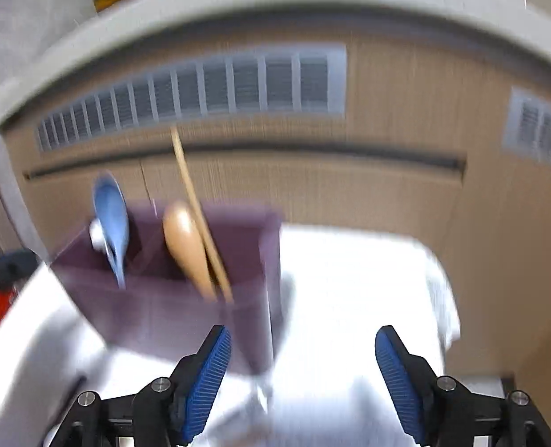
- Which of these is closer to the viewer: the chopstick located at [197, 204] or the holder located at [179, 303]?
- The holder.
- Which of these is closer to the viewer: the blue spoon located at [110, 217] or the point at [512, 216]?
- The blue spoon located at [110, 217].
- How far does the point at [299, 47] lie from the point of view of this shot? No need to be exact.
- 25 centimetres.
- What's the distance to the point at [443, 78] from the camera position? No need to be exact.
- 22 centimetres.
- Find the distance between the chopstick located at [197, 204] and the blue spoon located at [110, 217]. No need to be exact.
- 9 centimetres.
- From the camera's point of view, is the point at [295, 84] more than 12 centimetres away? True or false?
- True.
